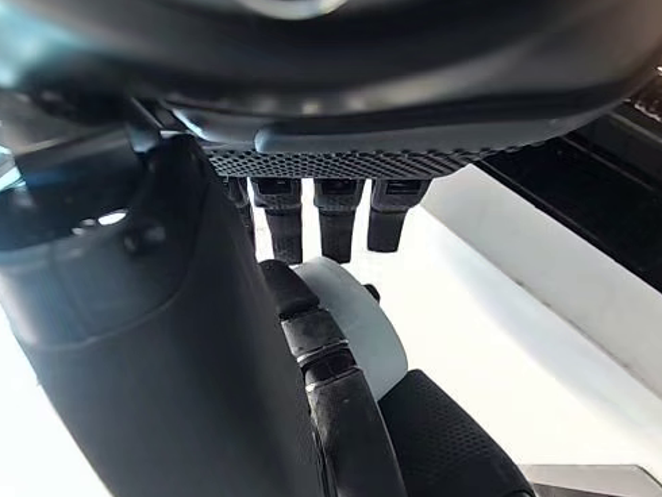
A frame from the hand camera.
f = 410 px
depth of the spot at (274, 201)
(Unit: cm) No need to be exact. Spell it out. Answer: Fifteen centimetres.
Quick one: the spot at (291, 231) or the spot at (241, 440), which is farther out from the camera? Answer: The spot at (291, 231).
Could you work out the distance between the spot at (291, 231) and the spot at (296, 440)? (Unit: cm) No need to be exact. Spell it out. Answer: Nine centimetres.
